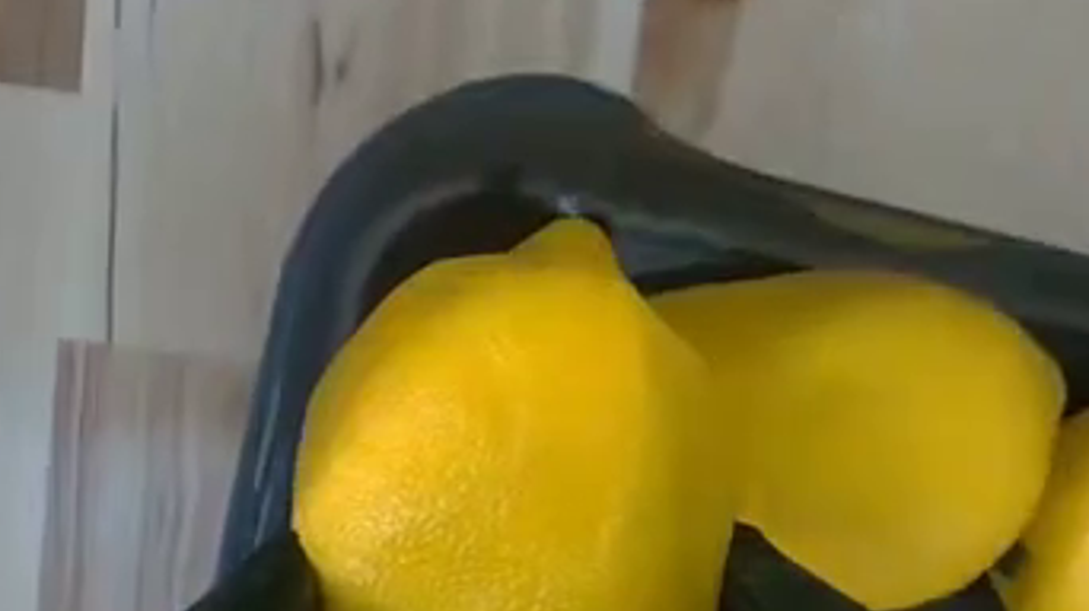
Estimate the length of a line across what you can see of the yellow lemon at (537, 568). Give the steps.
Actual span ≈ 3.8 cm
Endpoints: (306, 555), (719, 580)
Span in pixels = √((719 − 306)² + (580 − 555)²) = 414 px
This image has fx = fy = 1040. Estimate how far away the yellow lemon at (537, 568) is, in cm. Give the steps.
Depth = focal length × actual span ÷ span in pixels = 1040 × 3.8 ÷ 414 = 9.5 cm
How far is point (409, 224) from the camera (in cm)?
16.0
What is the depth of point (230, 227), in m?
0.170
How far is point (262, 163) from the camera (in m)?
0.168
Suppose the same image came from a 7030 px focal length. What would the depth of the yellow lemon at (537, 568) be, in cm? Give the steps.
Depth = focal length × actual span ÷ span in pixels = 7030 × 3.8 ÷ 414 = 64.5 cm
